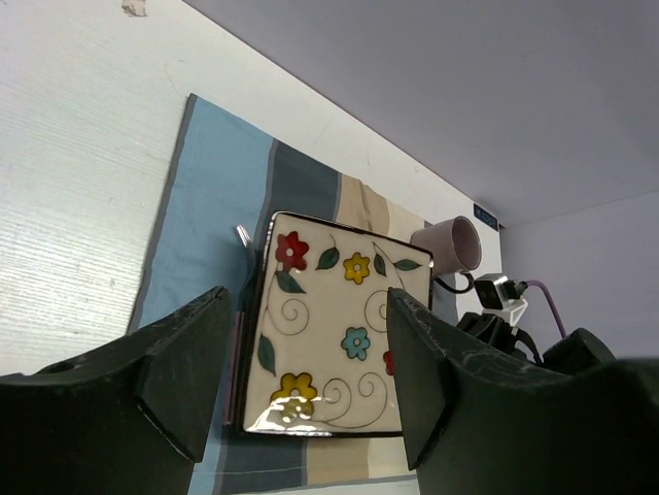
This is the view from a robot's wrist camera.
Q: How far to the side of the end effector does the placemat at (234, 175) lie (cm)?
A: left 10.0 cm
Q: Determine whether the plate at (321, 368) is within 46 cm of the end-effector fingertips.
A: yes
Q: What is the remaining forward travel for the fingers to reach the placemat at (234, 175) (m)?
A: about 0.289 m
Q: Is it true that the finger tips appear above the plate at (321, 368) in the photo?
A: yes
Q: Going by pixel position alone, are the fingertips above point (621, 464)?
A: yes
